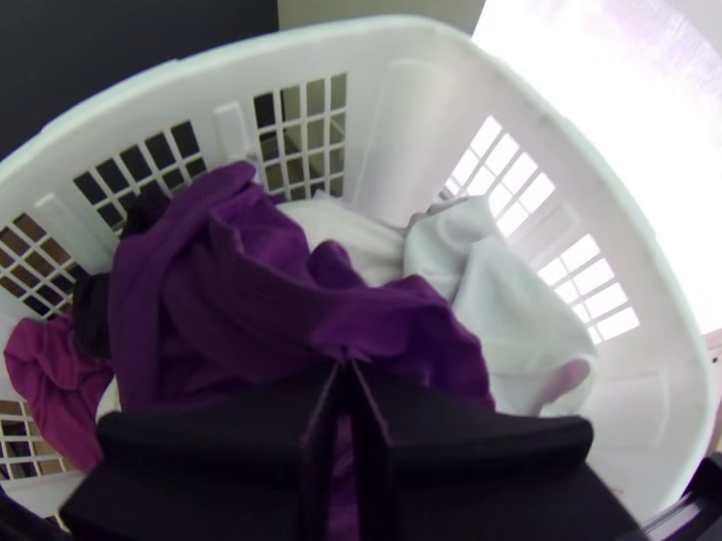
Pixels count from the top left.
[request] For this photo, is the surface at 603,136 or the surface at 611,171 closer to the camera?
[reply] the surface at 611,171
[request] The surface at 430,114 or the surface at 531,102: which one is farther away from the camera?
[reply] the surface at 430,114
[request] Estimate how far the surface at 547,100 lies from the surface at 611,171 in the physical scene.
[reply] 2.7 inches
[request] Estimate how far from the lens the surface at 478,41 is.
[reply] 13.9 inches
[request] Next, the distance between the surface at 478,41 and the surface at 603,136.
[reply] 7.6 inches
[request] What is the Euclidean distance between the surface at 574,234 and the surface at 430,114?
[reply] 6.3 inches
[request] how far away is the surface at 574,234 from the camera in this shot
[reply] 8.8 inches
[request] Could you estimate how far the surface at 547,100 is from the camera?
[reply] 8.1 inches
